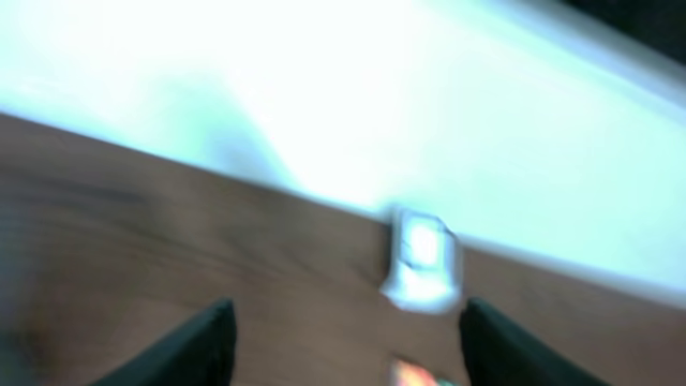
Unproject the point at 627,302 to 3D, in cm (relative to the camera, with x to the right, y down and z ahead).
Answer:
(60.8, 23.6, 74.3)

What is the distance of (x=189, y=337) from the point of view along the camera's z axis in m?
0.073

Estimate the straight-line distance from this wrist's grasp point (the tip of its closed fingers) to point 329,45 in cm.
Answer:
34.0

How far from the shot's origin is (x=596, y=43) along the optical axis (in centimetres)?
39.8

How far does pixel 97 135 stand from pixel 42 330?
0.885 feet

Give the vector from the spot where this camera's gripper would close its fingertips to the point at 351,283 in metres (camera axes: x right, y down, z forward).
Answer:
(0.009, 0.101, 0.426)

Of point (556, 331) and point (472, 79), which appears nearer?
point (472, 79)

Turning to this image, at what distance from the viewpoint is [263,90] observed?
423mm

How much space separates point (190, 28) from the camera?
366mm

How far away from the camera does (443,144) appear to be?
0.481 m

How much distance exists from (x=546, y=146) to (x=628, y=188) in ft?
0.606

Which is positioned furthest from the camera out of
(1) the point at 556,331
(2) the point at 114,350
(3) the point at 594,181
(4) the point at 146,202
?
(1) the point at 556,331

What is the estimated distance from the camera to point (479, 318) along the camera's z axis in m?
0.081

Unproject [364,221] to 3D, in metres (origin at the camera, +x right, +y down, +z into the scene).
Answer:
(0.033, 0.047, 0.596)

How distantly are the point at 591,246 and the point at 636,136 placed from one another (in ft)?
0.993

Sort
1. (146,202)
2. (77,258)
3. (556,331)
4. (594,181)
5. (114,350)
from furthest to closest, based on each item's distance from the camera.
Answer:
(556,331)
(594,181)
(146,202)
(77,258)
(114,350)

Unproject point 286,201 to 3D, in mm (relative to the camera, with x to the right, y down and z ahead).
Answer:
(-95, 12, 559)

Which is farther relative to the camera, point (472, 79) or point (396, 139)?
point (396, 139)

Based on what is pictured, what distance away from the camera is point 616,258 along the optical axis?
71.4cm

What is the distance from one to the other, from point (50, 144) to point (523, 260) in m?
0.814

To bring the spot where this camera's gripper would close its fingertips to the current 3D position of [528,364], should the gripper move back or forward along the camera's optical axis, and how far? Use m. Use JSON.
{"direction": "back", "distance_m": 0.032}

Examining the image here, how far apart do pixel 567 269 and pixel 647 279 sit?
221mm

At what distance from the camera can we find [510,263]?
2.208 feet

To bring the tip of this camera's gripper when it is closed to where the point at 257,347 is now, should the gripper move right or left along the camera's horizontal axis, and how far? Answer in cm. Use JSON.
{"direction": "left", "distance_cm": 10.7}

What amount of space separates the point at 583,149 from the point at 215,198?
0.526 metres

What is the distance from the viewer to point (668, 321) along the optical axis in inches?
29.88

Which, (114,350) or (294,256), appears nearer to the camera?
(114,350)
